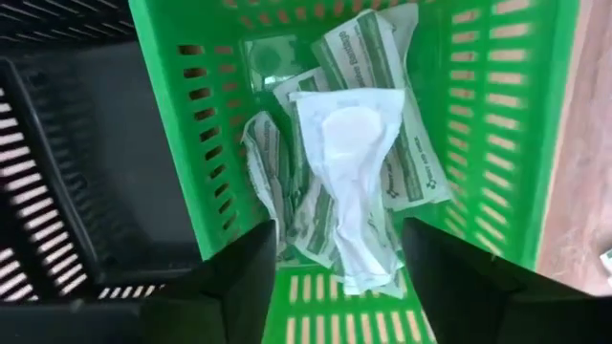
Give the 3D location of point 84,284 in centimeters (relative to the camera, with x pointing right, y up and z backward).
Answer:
(-12.4, -6.1, -17.0)

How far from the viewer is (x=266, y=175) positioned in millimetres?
131

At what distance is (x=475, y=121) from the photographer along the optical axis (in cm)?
11.6

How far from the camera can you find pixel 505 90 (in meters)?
0.10

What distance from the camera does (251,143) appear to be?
124 mm

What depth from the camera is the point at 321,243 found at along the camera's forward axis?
138 mm

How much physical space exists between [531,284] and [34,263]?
0.644ft

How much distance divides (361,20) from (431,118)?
0.182ft

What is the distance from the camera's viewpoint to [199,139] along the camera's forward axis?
10.0cm

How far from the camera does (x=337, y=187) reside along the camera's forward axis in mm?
114

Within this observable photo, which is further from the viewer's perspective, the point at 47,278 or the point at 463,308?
the point at 47,278

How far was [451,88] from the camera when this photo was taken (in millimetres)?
129

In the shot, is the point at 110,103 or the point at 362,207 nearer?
the point at 362,207

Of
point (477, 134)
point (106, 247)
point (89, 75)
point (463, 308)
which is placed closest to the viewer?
point (463, 308)

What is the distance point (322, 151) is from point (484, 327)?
70 mm

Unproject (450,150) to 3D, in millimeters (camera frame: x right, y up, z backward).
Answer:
(63, 11, -137)

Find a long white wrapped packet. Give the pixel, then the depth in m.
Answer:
(351, 182), 0.113 m

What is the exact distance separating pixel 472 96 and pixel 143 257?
18.2 cm
